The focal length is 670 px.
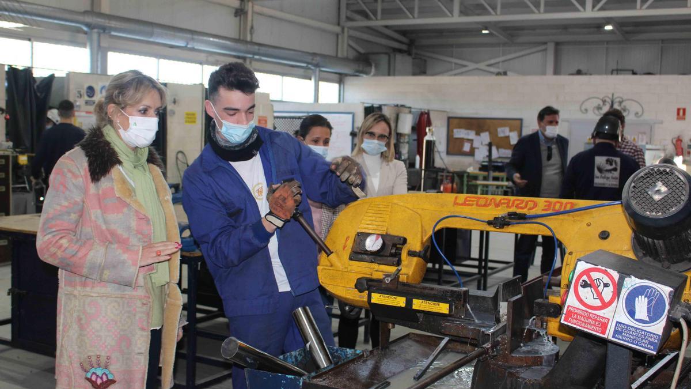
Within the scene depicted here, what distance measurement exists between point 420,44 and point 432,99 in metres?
3.82

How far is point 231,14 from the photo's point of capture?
12.3 meters

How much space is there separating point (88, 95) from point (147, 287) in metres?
5.39

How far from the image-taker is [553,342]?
1603 millimetres

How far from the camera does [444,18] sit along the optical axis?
12.8 meters

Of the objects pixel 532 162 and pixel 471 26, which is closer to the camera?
pixel 532 162

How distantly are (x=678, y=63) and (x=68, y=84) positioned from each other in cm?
1276

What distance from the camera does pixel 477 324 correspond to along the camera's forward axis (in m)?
1.51

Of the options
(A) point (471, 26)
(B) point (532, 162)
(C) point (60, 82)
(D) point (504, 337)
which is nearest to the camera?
(D) point (504, 337)

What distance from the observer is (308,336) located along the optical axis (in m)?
1.69

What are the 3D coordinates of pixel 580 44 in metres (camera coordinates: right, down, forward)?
(5.32, -3.41, 15.12)

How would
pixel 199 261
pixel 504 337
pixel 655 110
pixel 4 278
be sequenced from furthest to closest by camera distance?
pixel 655 110 > pixel 4 278 > pixel 199 261 > pixel 504 337

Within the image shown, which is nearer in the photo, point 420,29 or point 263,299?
point 263,299

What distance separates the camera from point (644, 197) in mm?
1337

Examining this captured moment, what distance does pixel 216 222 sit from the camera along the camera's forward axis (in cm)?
182

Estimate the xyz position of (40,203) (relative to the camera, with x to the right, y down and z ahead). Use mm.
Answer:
(-3001, 91, 6562)

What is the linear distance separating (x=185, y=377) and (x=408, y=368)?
218 cm

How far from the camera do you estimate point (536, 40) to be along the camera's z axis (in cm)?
1537

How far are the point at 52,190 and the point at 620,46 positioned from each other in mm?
15176

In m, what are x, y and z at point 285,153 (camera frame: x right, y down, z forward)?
(-0.18, -0.12, 1.98)

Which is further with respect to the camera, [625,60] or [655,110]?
[625,60]

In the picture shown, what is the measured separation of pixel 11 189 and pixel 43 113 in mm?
1250

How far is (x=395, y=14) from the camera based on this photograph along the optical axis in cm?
1508
